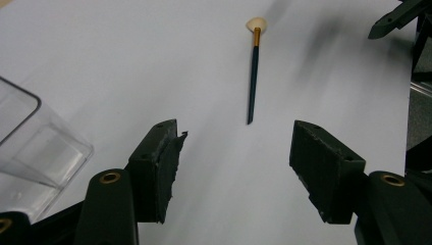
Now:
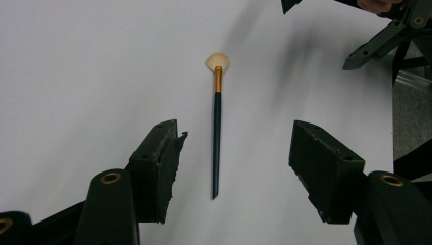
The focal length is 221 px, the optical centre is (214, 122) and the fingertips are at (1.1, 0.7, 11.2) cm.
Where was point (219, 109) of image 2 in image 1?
[256, 61]
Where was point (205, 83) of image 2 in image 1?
[244, 43]
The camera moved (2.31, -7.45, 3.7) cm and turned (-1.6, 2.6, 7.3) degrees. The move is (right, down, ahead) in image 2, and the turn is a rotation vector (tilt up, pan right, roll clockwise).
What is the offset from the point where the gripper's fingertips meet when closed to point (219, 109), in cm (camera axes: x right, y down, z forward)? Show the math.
In image 1: (256, 61)
Lens distortion: small
Without the rotation = (256, 61) rotated by (1.6, -2.6, -7.3) degrees = (238, 51)
Disparity in y = 51 - 109 = -58 px
Pixels from centre = 51 - 122 = -71 px
Depth = (focal length * move down - pixels from centre * move ahead) / disparity = (221 * (-7.45) - (-71) * 3.7) / (-58) = (-1646.45 - (-262.7)) / (-58) = -1383.75 / (-58) = 23.9 cm
Right of the camera = (x - centre x) * depth / focal length = (219 - 214) * 23.9 / 221 = 0.5 cm
Down from the camera = (y - centre y) * depth / focal length = (109 - 122) * 23.9 / 221 = -1.4 cm
Offset = (right, down, depth) - fingertips = (0.5, -1.4, 23.9) - (1.1, 0.7, 11.2) = (-0.6, -2.1, 12.7) cm
Would closing now pinch that exact spot? no
